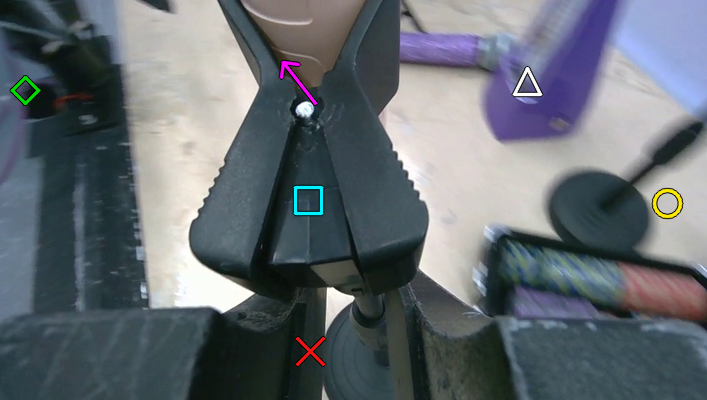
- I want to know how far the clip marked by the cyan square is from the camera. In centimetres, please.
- Estimated at 7.2cm.
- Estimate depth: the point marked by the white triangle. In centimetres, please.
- Its depth is about 40.8cm.
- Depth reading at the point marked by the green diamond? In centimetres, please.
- 52.5cm from the camera.
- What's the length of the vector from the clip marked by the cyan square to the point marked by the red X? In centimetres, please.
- That's roughly 3.8cm.
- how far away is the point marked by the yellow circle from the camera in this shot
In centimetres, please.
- Around 40.9cm.
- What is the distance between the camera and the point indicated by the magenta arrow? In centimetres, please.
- Its depth is about 10.4cm.
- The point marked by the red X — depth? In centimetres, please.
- It's about 8.5cm away.
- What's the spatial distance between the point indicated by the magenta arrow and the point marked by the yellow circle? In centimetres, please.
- The distance is about 48.4cm.
